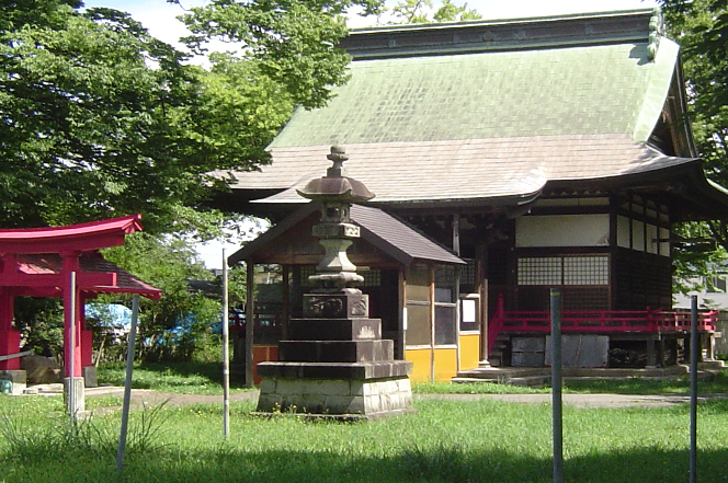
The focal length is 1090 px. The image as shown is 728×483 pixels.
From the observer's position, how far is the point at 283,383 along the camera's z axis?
44.9ft

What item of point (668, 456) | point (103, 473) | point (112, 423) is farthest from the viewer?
point (112, 423)

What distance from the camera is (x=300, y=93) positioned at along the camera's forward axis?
66.6ft

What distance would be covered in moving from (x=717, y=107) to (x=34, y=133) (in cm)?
1278

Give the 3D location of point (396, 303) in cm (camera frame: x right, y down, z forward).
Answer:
(68, 129, 2269)

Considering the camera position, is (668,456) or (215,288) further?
(215,288)

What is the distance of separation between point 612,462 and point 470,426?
3171mm

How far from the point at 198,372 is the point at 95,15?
315 inches

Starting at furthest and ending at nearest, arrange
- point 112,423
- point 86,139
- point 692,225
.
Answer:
point 692,225 > point 86,139 > point 112,423

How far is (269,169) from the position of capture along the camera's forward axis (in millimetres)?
26808

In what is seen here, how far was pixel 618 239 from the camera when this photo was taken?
24248 millimetres

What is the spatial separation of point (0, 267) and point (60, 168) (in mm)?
3877

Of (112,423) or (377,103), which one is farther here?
(377,103)

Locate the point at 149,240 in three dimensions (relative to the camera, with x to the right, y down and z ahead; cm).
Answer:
(-564, -5, 2942)

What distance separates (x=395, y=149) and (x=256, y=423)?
47.1 feet

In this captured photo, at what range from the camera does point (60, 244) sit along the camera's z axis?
14.5 metres

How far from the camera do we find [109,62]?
17.9 metres

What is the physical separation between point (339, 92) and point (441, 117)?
372cm

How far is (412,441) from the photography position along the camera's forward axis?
423 inches

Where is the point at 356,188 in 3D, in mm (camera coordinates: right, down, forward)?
(-87, -673, 13927)

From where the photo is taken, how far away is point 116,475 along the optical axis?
26.6 ft

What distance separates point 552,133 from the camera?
987 inches
